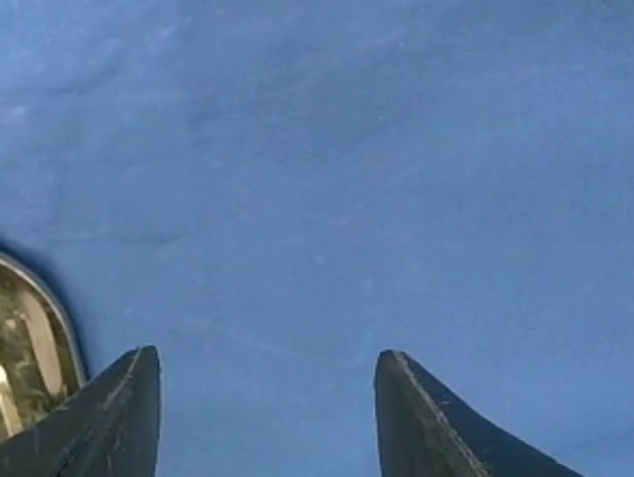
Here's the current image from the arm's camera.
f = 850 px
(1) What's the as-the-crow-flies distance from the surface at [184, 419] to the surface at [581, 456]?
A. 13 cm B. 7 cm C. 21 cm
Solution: A
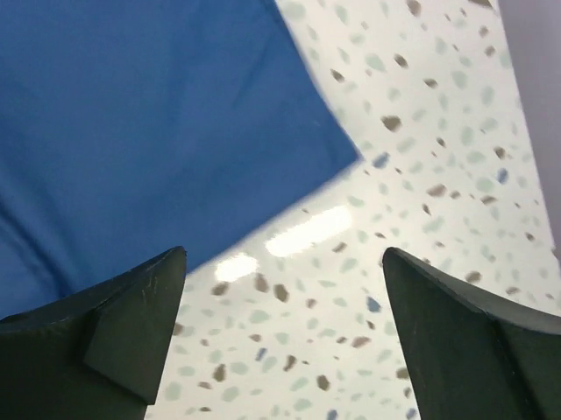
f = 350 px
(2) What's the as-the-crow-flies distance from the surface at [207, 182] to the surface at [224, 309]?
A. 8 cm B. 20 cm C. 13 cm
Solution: C
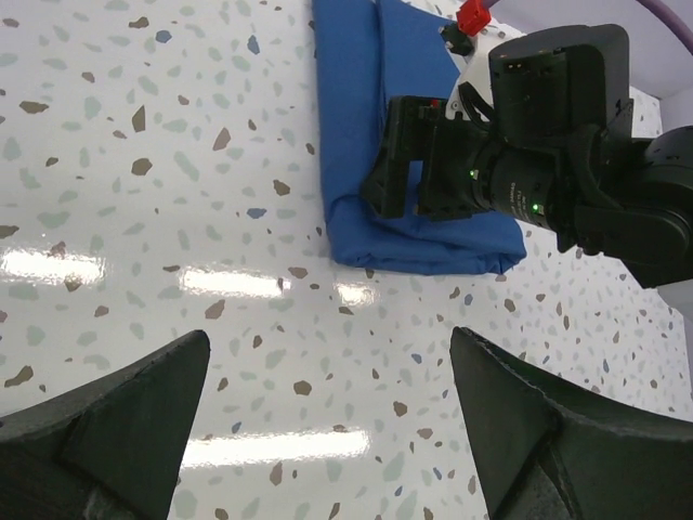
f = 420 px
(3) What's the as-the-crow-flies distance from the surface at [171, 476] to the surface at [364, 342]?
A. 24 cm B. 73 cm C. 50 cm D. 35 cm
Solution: D
